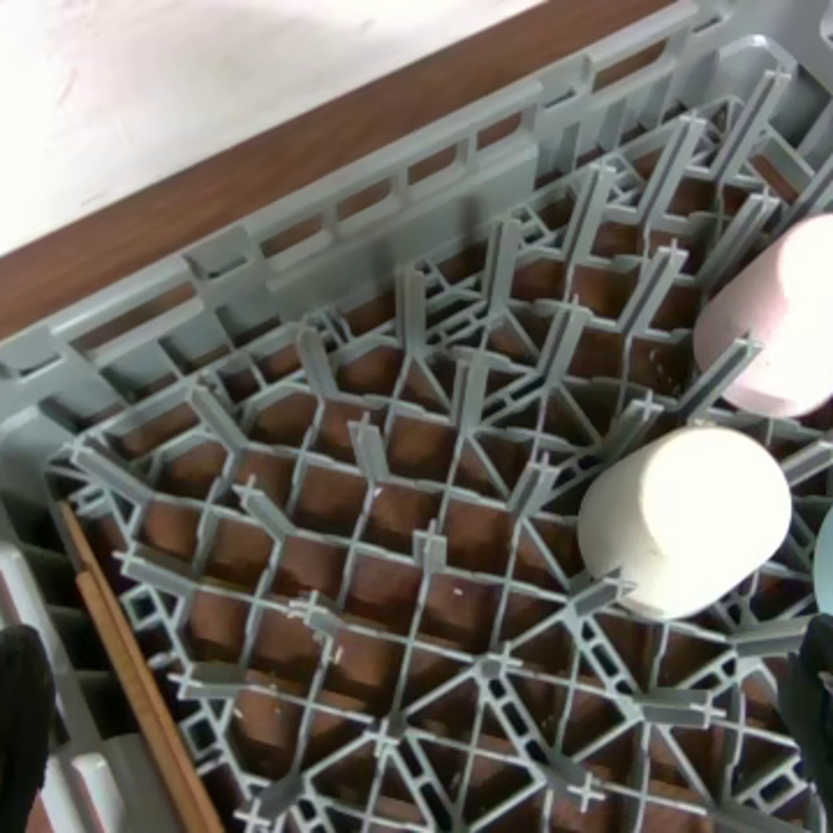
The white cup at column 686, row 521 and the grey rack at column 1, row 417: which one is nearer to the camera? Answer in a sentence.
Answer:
Checking the white cup at column 686, row 521 against the grey rack at column 1, row 417, the one with less depth is the white cup.
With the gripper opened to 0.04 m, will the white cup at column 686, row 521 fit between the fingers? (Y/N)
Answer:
N
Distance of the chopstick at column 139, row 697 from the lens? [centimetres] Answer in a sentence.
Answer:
The z-distance from the camera to the chopstick at column 139, row 697 is 33.8 cm.
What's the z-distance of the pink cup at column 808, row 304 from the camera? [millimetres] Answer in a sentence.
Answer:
The pink cup at column 808, row 304 lies at roughly 310 mm from the camera.
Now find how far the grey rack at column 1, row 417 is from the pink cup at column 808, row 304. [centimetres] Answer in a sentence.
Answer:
Measured point to point, the pink cup at column 808, row 304 and the grey rack at column 1, row 417 are 36.1 cm apart.
